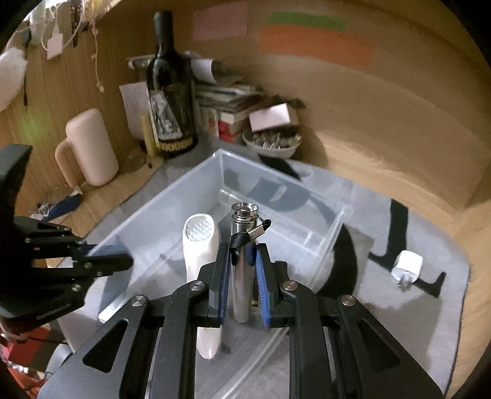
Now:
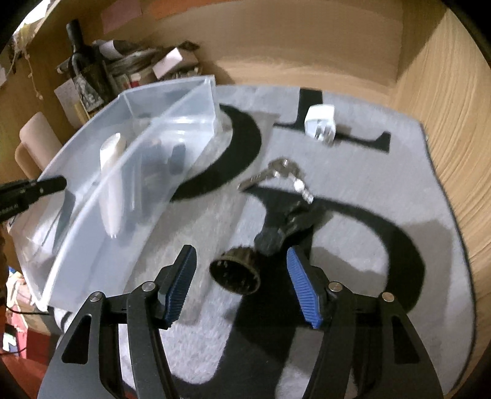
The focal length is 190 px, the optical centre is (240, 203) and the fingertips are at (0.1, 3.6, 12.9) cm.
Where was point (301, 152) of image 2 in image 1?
[382, 295]
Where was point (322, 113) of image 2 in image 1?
[411, 262]
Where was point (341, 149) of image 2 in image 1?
[410, 293]
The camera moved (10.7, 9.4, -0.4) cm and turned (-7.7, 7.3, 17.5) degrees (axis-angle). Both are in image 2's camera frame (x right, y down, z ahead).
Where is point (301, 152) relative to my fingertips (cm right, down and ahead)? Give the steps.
Match in image 1: (382, 295)
Lens distortion: too large to triangulate
Depth ≈ 20.0 cm
Right of the camera ≈ 6.8 cm
Down from the camera ≈ -5.8 cm
Offset = (right, down, depth) − fingertips = (6.8, -5.8, 20.0) − (0.1, 3.6, 12.9) = (6.7, -9.4, 7.1) cm
Between the fingers? no
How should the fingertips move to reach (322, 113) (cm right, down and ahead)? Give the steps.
Match in image 1: (411, 262)
Lens distortion: too large to triangulate
Depth ≈ 18.9 cm
Right of the camera ≈ 9.6 cm
Down from the camera ≈ -10.7 cm
Offset = (right, down, depth) − fingertips = (9.6, -10.7, 18.9) − (0.1, 3.6, 12.9) = (9.5, -14.3, 6.0) cm
Between the fingers? no
